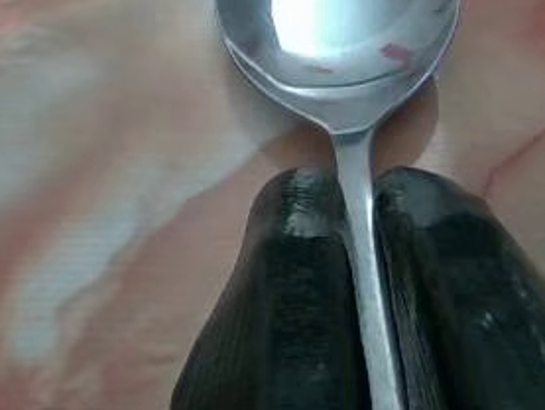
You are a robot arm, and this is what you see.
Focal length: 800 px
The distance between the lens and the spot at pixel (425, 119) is 0.13 m.
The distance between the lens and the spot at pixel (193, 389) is 0.07 m.
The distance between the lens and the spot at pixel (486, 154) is 0.12 m.
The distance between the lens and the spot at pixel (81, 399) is 0.10 m.
